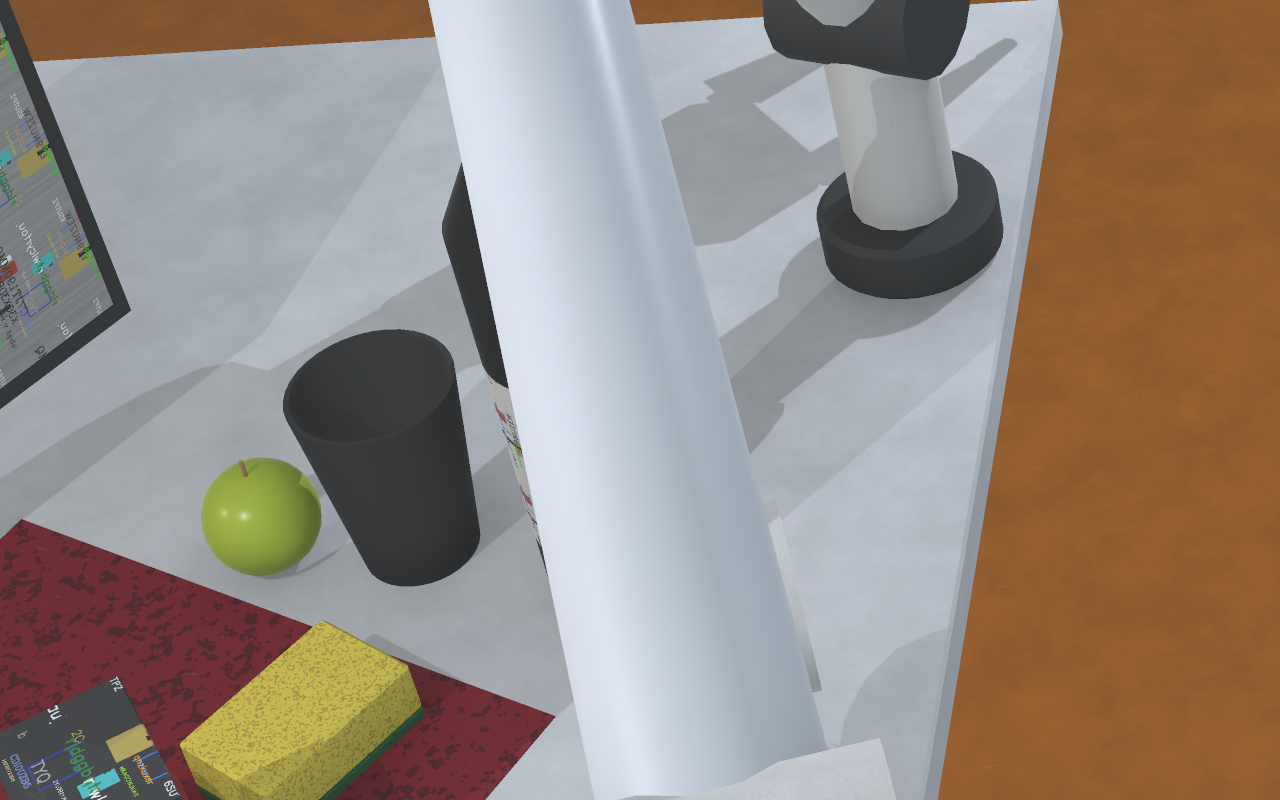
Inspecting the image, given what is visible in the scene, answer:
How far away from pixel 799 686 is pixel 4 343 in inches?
34.58

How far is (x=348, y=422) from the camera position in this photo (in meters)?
1.668

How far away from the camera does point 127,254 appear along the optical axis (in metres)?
1.950

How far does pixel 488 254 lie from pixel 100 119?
3.699 ft

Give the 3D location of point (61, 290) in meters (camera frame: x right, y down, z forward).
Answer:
(-0.308, -0.058, 1.684)

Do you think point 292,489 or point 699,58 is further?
point 699,58

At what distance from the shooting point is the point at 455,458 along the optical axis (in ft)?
5.331

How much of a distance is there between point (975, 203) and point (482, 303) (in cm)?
37.9

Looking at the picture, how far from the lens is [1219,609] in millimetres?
2577

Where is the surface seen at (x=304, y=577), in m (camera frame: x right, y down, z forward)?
(-0.179, 0.095, 1.687)

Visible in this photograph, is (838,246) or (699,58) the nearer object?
(838,246)

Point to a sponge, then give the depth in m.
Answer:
(305, 722), 1.548 m

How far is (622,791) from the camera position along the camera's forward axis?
0.864 meters

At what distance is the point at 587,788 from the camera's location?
5.010 ft

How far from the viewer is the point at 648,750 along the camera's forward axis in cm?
86.2

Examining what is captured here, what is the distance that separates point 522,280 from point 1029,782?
1578 millimetres

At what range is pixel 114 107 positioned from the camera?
6.832ft

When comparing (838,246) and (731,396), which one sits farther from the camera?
(838,246)
